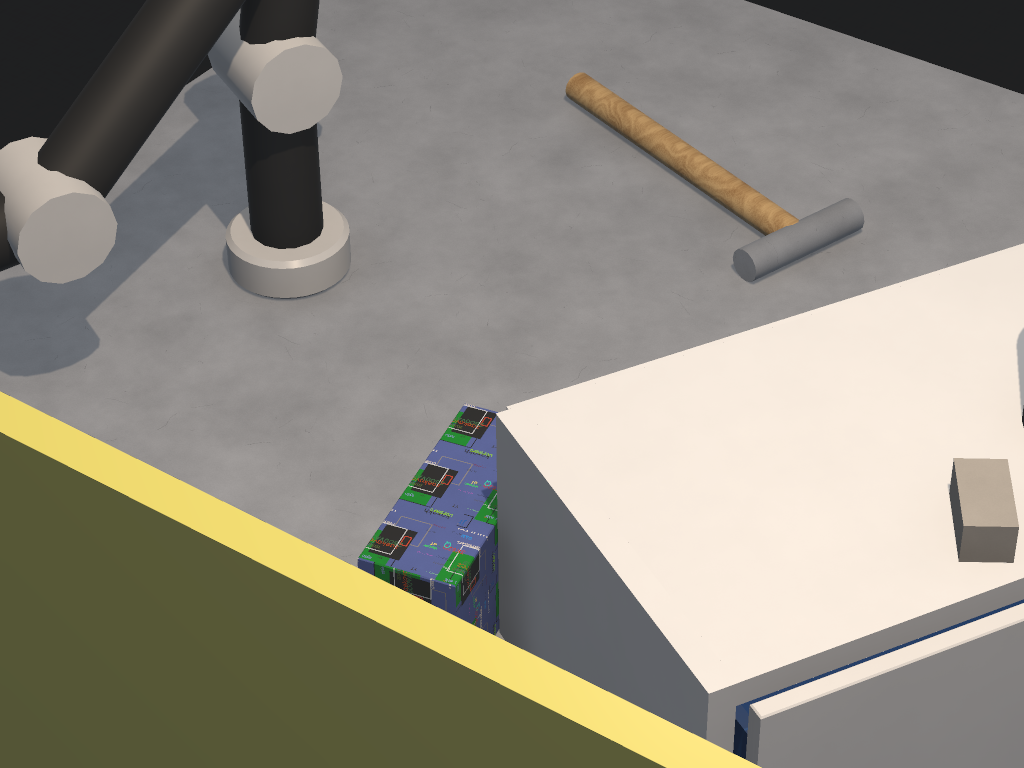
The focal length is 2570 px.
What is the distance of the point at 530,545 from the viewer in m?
1.55

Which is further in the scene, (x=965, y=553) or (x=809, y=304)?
(x=809, y=304)

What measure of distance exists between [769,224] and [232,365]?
16.78 inches

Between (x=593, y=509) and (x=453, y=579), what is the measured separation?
0.415 feet

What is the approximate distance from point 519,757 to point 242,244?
987mm

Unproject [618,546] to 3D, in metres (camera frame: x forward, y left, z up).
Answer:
(1.446, -0.060, -0.091)

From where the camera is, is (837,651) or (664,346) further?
(664,346)

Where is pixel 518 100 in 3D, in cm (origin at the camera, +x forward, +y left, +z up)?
(214.3, -0.5, 23.6)

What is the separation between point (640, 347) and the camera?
6.175 feet

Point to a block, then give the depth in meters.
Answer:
[983,510], 1.427 meters

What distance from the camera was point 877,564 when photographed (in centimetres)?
143.3

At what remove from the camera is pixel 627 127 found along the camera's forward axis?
81.73 inches

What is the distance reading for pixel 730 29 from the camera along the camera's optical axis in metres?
2.23

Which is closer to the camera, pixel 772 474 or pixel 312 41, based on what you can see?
pixel 772 474

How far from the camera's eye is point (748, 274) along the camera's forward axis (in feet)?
6.36

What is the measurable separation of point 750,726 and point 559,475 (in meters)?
0.20

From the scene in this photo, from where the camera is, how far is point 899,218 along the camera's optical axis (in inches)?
78.97

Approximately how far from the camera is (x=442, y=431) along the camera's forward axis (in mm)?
1810
